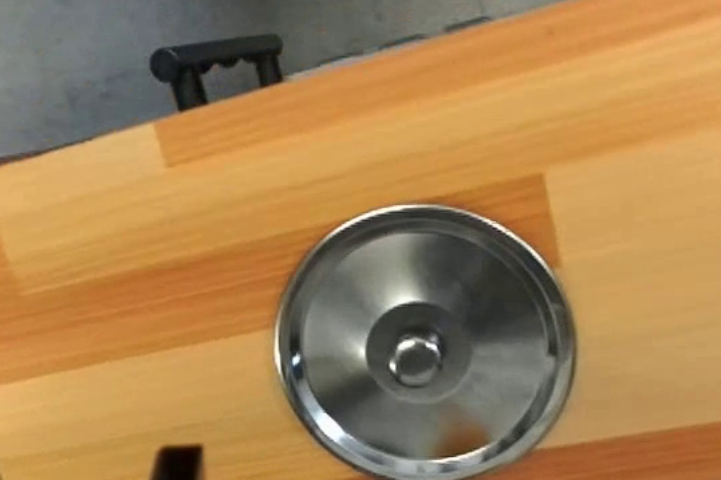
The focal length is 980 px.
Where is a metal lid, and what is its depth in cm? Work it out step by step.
Location: (425, 345)
Edge pixels: (276, 344), (574, 344)
Size in pixels = 574 - 276 = 298 px
Actual size: about 9.7 cm
Depth = focal length * actual size / size in pixels = 980 * 9.7 / 298 = 31.9 cm
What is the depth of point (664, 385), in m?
0.311
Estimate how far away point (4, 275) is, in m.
0.351
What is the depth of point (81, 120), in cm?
91.8
